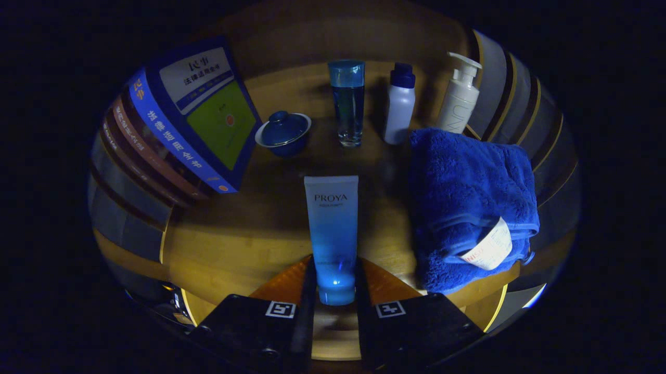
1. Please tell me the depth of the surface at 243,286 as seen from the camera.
14.3 cm
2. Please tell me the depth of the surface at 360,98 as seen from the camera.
15.3 cm
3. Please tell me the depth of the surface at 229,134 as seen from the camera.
19.7 cm
